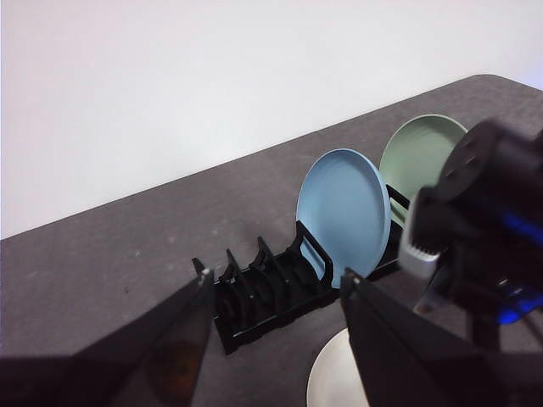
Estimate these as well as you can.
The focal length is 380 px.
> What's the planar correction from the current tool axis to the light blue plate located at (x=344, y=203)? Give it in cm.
9.8 cm to the right; 12.6 cm down
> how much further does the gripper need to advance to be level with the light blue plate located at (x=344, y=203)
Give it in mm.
418 mm
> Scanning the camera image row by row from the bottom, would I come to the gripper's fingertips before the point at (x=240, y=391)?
no
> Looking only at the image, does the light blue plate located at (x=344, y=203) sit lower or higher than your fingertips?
higher
